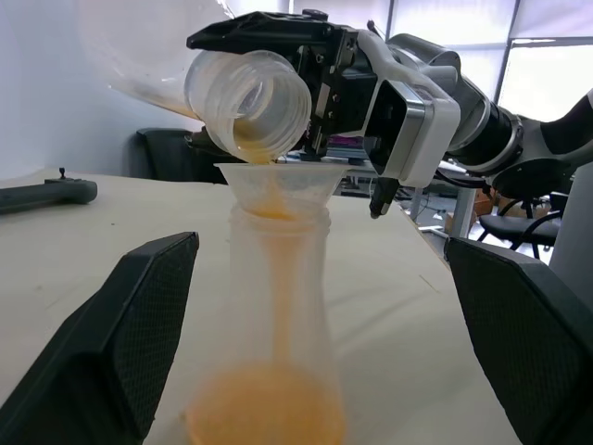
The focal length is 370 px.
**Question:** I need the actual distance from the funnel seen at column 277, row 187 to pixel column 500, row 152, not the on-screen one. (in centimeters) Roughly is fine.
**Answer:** Roughly 25 centimeters.

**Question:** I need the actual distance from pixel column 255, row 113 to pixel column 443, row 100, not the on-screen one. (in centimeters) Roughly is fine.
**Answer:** Roughly 8 centimeters.

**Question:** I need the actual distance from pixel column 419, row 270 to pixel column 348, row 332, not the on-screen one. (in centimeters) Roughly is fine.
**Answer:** Roughly 19 centimeters.

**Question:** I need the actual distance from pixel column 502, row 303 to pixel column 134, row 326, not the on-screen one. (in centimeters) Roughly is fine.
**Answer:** Roughly 7 centimeters.

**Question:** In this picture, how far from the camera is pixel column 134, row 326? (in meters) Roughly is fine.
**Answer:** Roughly 0.06 meters.

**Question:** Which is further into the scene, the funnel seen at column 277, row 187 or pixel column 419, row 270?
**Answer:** Pixel column 419, row 270.

